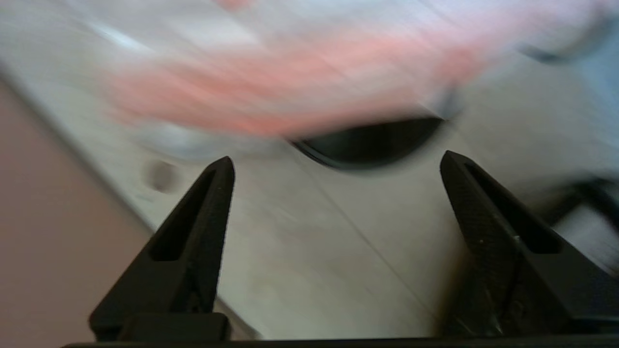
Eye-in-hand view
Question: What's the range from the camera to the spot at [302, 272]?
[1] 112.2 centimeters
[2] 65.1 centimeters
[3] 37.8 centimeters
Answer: 2

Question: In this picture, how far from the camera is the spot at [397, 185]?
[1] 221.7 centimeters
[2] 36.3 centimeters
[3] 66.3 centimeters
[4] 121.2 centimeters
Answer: 3

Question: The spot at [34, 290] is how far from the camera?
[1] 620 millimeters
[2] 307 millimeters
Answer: 2

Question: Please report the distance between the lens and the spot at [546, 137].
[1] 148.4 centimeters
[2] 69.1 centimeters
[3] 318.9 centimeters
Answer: 2

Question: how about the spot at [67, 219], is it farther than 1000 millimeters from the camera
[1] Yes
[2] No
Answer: 2

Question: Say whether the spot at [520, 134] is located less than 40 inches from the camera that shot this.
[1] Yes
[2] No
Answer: 1

